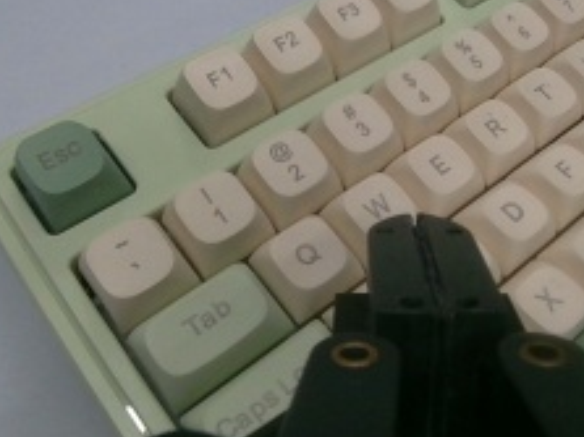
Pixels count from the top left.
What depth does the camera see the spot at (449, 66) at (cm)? 13.9
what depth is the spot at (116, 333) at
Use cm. 11.5
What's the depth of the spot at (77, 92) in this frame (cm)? 18.3
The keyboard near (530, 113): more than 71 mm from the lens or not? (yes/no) Yes
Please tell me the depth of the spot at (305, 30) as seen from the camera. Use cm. 14.0
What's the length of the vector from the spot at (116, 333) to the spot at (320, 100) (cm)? 7.1
